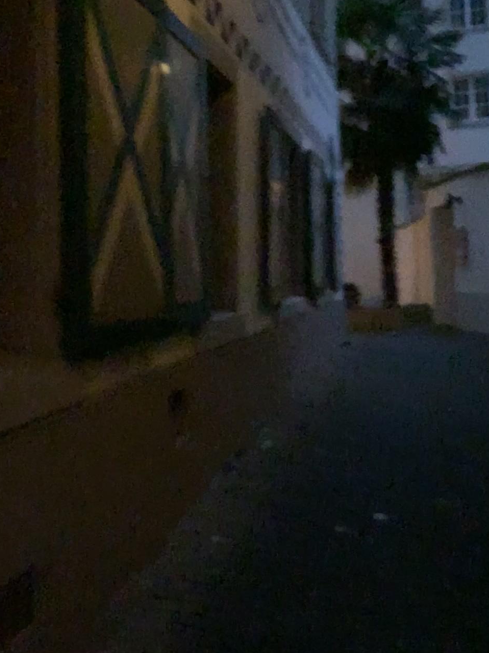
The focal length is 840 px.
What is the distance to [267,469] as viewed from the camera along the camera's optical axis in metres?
4.98

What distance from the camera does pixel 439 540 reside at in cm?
389

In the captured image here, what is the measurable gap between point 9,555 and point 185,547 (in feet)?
4.52

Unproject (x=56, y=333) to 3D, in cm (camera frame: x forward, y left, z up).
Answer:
(279, 63, -2)

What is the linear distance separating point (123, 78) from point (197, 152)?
1142mm

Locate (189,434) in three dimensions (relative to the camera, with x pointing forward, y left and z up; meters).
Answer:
(4.48, 0.29, -0.57)

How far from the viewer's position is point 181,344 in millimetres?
4240

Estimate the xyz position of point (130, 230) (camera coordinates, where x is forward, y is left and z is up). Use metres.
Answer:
(3.27, 0.45, 0.38)

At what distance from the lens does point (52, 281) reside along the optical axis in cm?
276

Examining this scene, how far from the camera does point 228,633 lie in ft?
9.78

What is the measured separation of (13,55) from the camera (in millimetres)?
2703

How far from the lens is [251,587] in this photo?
11.1ft

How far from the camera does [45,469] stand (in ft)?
8.88

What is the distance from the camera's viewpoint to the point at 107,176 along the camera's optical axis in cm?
304
